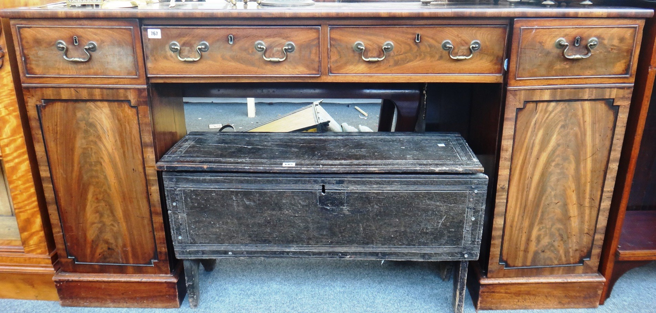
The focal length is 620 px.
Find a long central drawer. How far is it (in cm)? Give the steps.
Position in the image: (232, 51)
Edge pixels: (144, 48), (319, 51)
Size in pixels = sqrt((319 - 144)^2 + (51 - 48)^2) = 175 px
Real size: about 43.6 cm
Distance = focal length * real size / size in pixels = 620 * 43.6 / 175 = 154.5 cm
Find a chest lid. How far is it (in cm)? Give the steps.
Position in the image: (322, 153)
Edge pixels: (167, 153), (474, 155)
Size in pixels = sqrt((474 - 167)^2 + (155 - 153)^2) = 307 px
Real size: about 81.8 cm
Distance = focal length * real size / size in pixels = 620 * 81.8 / 307 = 165.2 cm
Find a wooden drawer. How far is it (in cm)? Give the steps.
Position in the image: (417, 52)
Edge pixels: (329, 49), (503, 49)
Size in pixels = 503 - 329 = 174 px
Real size: about 43.6 cm
Distance = focal length * real size / size in pixels = 620 * 43.6 / 174 = 155.4 cm
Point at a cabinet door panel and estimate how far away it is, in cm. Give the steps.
Position in the image: (556, 179)
Edge pixels: (531, 275), (580, 90)
Size in pixels = sqrt((580 - 531)^2 + (275 - 90)^2) = 191 px
Real size: about 51.0 cm
Distance = focal length * real size / size in pixels = 620 * 51.0 / 191 = 165.5 cm
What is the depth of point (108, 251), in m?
1.761
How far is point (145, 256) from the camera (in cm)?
176.6
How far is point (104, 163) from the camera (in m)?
1.666
